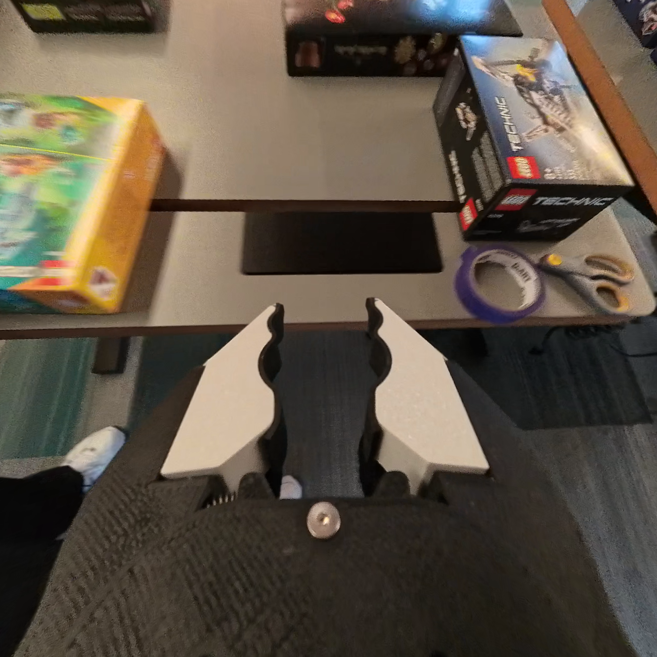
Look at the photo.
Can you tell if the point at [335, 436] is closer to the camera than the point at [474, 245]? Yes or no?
No.
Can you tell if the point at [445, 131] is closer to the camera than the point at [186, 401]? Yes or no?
No.
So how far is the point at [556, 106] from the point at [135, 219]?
They're about 0.516 m apart.
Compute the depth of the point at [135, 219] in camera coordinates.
That's 0.329 m.
